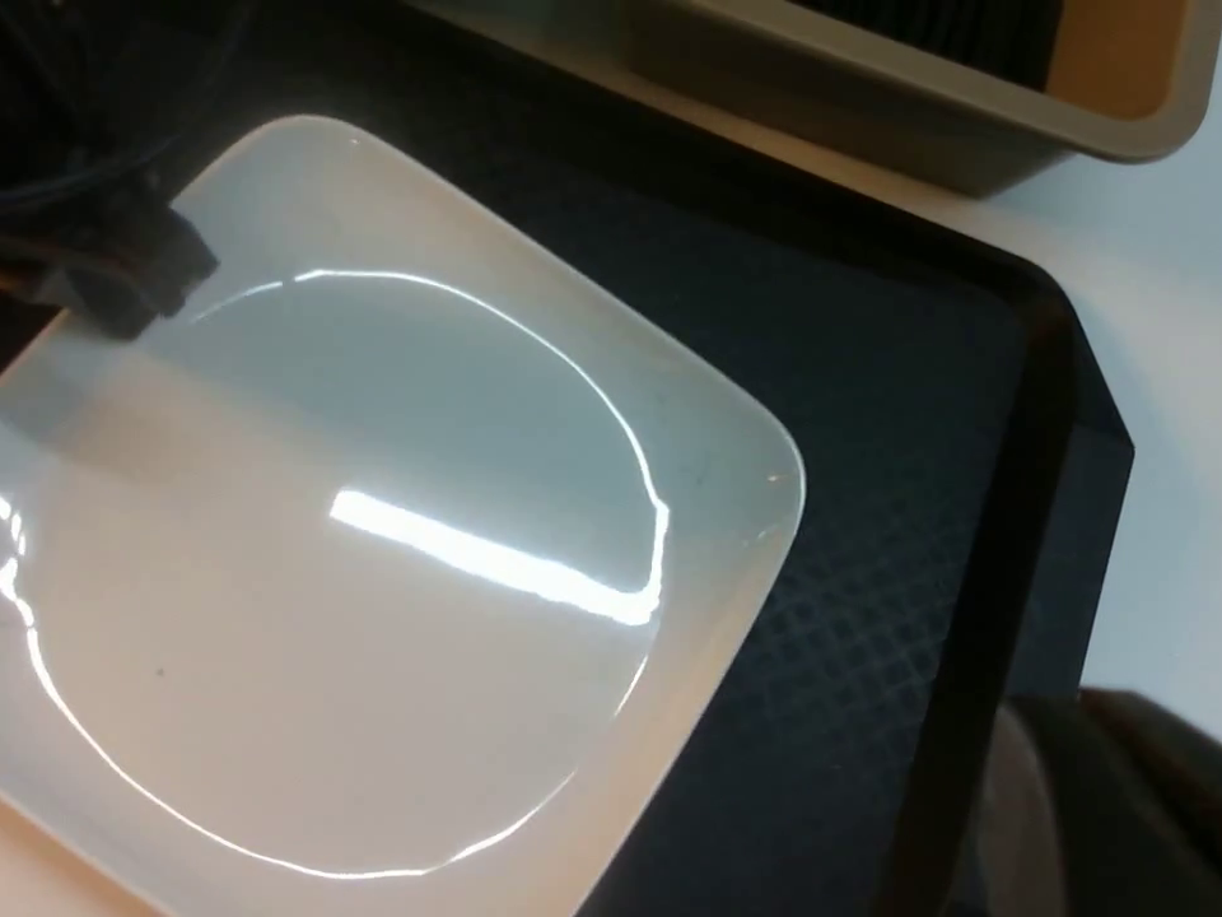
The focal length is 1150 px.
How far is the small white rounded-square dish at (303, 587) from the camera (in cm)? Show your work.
Actual size ≈ 25.5 cm
Edges: (26, 352), (653, 789)
Size in the image = √((653 - 26)² + (789 - 352)²) = 764 px
Distance = focal length · actual size / size in the image = 1150 · 25.5 / 764 = 38.4 cm
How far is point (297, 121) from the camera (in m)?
0.41
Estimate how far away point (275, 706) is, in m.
0.37
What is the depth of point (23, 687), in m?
0.36
